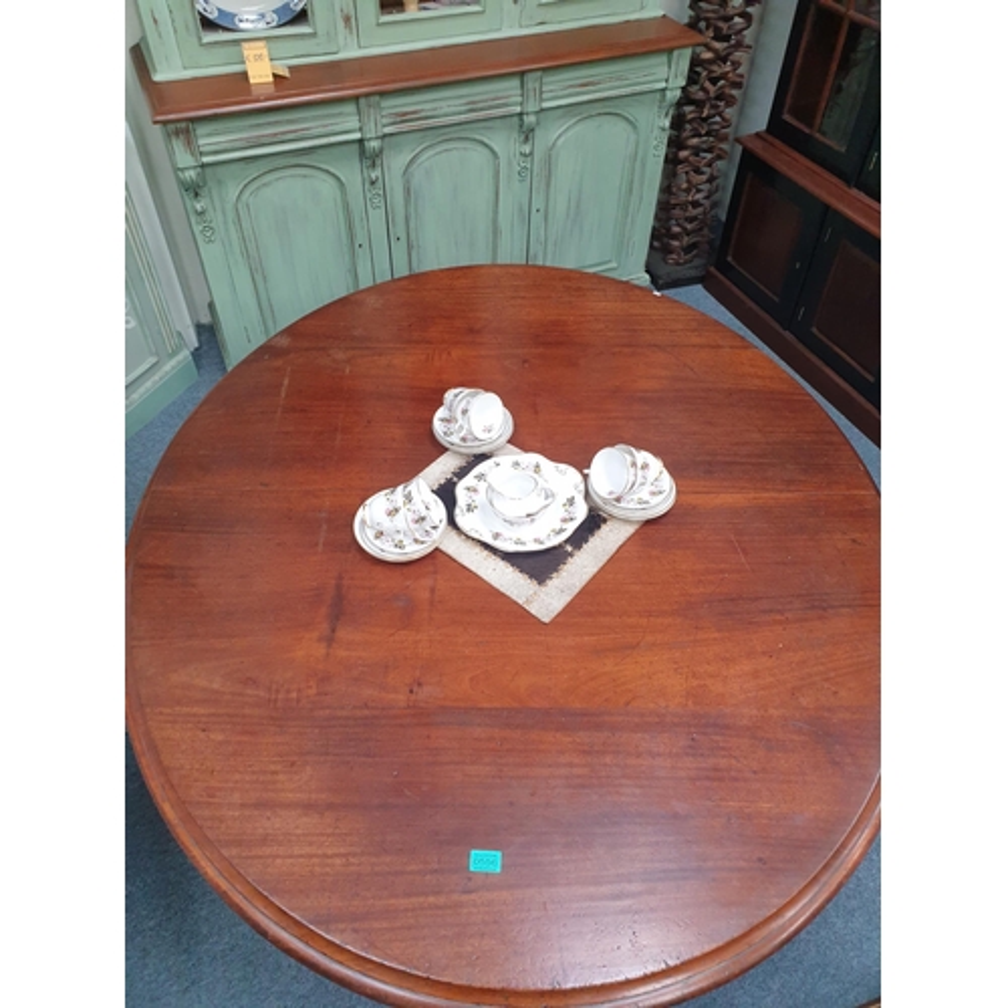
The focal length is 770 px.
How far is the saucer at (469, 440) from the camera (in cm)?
136.7
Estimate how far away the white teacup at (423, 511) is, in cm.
121.8
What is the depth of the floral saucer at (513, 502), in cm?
126.7
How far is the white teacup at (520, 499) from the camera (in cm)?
124.9
